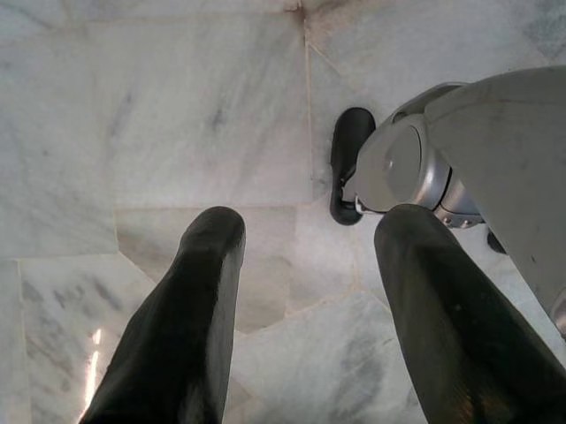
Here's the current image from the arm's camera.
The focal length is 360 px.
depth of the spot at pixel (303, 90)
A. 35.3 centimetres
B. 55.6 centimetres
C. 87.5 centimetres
B
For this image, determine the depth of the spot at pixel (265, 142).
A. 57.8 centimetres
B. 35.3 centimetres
A
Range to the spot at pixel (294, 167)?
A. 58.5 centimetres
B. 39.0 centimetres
A
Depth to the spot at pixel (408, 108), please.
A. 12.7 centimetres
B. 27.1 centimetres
B
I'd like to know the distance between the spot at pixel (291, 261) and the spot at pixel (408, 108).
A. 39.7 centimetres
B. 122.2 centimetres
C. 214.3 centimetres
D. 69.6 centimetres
A
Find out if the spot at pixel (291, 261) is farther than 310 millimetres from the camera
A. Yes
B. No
A
